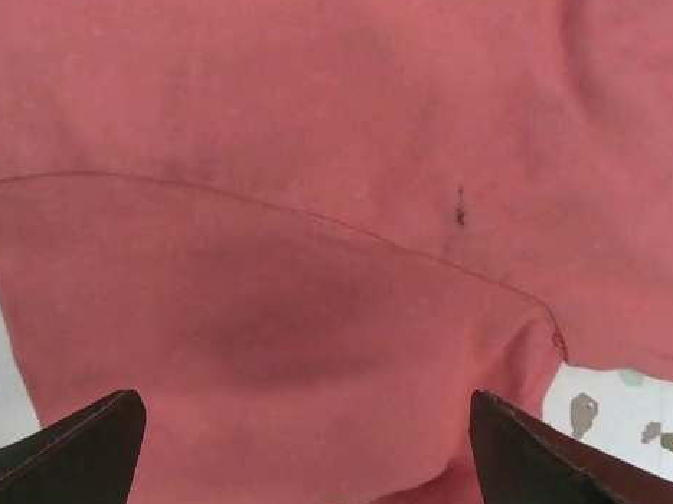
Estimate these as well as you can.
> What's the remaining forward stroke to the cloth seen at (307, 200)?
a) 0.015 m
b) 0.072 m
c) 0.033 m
b
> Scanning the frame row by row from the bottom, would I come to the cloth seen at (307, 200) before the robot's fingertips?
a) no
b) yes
a
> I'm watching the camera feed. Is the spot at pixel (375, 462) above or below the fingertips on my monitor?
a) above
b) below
b
